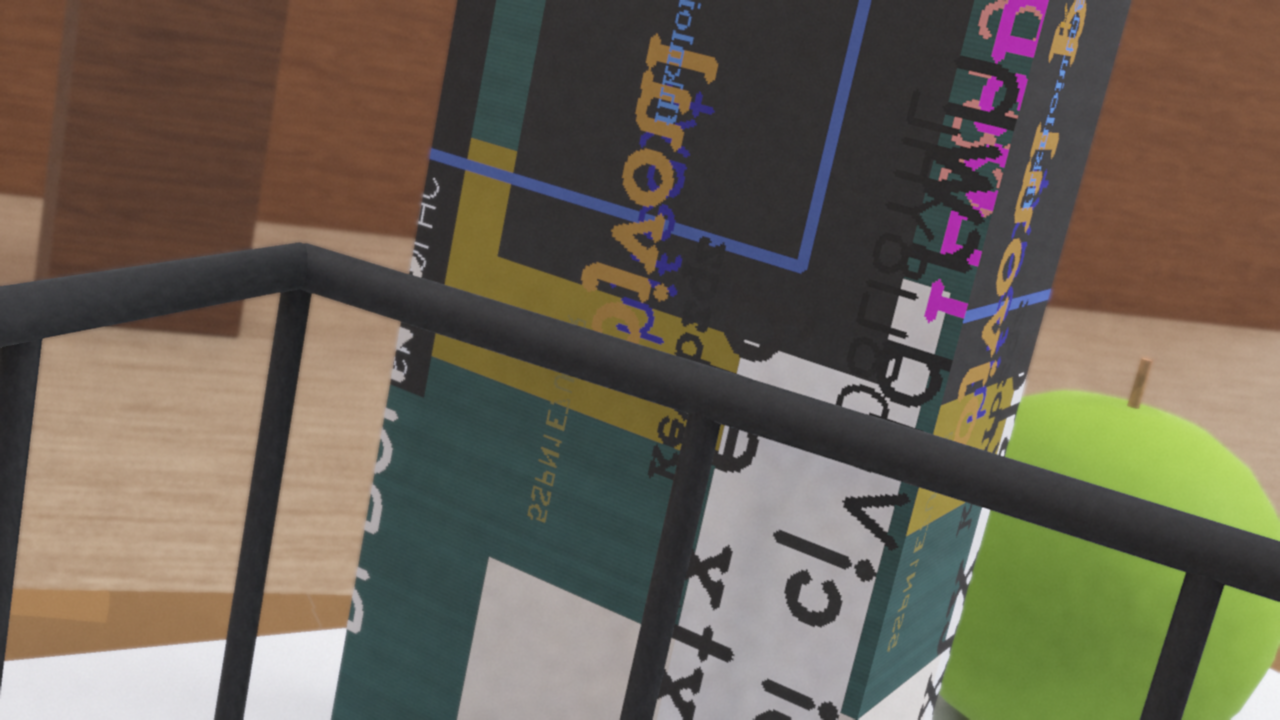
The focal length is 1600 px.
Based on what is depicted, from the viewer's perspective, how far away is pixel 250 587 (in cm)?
22.1

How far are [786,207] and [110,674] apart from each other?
6.08 inches

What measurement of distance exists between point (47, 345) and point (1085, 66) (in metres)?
2.51

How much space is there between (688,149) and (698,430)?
0.142ft

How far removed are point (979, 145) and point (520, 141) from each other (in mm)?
68

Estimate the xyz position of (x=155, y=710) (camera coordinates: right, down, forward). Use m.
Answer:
(-0.083, 0.060, 0.274)

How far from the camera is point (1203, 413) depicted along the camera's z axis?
3.85 m

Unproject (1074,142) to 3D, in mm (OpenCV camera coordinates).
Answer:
(59, -29, 216)

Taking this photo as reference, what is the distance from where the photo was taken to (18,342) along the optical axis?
16.4cm

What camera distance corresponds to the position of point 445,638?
24.5 cm

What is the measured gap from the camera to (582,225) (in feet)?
0.74

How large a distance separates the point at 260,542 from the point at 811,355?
8.0 cm

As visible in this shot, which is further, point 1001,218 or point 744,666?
point 744,666

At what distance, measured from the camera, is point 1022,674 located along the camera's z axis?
30.1 cm

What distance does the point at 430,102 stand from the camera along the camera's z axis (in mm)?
3805

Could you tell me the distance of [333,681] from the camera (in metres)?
0.30

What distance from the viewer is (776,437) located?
18.8 centimetres

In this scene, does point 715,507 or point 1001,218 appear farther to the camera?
point 715,507

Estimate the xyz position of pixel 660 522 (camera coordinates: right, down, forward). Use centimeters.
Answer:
(0.3, 2.3, 22.3)

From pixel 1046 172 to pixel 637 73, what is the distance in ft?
0.18
